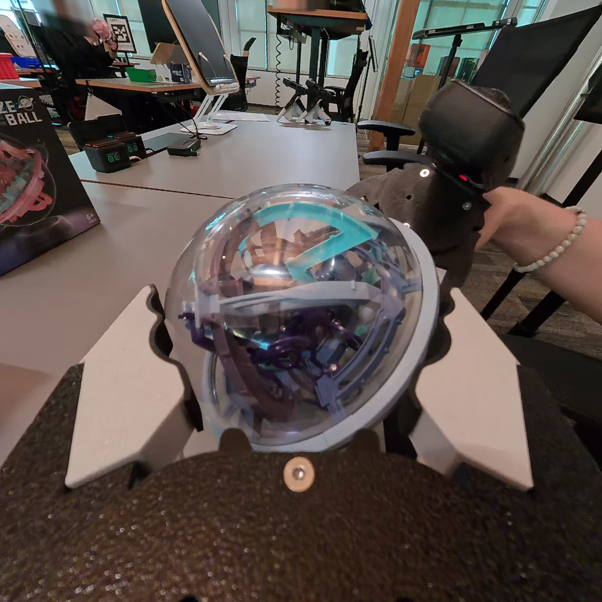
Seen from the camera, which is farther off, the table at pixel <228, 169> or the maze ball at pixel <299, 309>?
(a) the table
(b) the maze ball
(a) the table
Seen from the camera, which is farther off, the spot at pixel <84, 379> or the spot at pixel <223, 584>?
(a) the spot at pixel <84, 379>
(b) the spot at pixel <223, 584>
(a) the spot at pixel <84, 379>
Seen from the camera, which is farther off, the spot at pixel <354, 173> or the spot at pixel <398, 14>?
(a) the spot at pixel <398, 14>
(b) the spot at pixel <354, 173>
(a) the spot at pixel <398, 14>
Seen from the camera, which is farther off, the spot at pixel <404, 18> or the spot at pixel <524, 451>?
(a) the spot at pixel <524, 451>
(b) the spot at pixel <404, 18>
(b) the spot at pixel <404, 18>
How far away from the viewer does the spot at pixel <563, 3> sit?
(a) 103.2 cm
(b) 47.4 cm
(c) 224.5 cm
(c) 224.5 cm
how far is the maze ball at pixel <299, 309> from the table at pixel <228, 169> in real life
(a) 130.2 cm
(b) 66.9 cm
(b) 66.9 cm
